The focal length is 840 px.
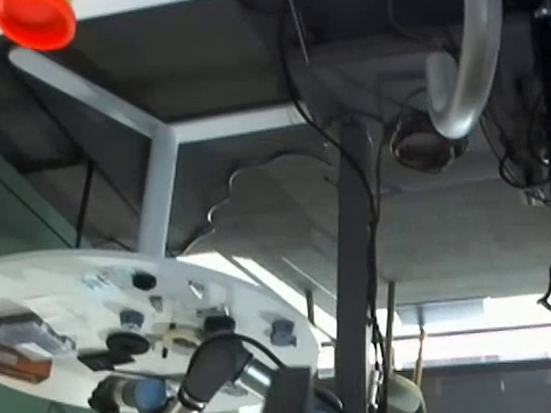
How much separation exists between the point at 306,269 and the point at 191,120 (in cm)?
102.2

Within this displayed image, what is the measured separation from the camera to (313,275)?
3.495 metres

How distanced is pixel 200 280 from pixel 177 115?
2.771ft

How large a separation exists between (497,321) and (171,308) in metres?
2.129

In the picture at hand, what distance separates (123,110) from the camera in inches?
101.16

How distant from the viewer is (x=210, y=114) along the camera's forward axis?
104.24 inches

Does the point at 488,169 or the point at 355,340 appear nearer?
the point at 355,340

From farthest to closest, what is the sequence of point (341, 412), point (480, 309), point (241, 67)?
1. point (480, 309)
2. point (241, 67)
3. point (341, 412)

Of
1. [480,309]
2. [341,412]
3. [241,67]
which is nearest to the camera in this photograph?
[341,412]

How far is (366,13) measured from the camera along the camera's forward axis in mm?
2187

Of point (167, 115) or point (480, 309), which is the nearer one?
point (167, 115)

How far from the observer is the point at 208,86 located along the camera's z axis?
8.276ft

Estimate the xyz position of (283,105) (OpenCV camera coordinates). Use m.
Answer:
(0.030, -0.300, 2.567)

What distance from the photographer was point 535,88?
2216mm

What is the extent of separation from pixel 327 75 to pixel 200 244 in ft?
3.721

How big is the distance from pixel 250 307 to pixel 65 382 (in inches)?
28.83

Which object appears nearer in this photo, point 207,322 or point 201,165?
point 207,322

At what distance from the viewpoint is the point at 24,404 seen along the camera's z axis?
3.141m

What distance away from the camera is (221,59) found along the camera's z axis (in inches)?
95.16

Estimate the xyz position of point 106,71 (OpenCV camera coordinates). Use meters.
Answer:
(-0.467, -0.376, 2.489)

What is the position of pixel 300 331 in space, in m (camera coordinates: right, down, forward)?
(0.065, 0.321, 2.135)

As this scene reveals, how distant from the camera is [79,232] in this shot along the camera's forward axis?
9.353 ft

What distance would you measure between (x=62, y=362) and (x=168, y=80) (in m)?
0.847
